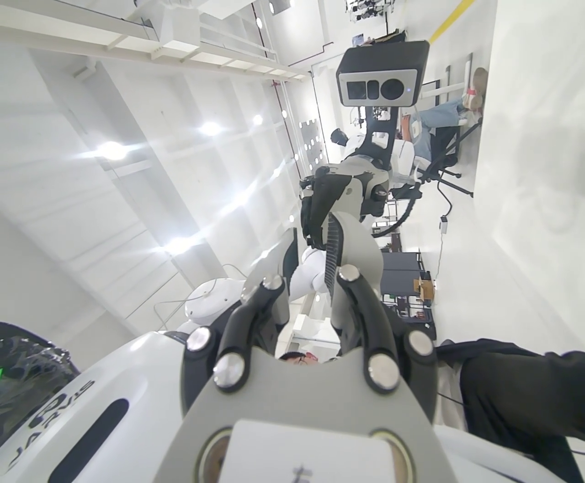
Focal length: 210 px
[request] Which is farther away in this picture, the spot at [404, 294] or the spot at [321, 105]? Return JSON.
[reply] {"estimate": "spot at [321, 105]"}
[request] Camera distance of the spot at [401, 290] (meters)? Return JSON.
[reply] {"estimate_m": 4.16}
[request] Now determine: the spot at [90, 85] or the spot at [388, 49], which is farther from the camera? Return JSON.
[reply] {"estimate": "spot at [90, 85]"}
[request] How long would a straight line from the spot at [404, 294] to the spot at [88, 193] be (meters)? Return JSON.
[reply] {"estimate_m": 6.00}
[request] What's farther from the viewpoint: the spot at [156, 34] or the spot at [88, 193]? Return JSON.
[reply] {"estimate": "spot at [156, 34]"}
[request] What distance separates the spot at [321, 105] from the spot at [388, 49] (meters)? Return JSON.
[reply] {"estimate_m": 7.31}
